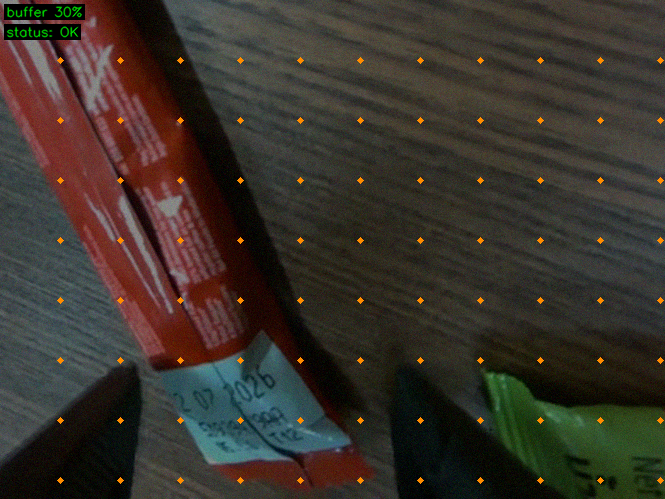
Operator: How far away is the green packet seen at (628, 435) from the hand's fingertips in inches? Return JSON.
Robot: {"value_in": 2.1}
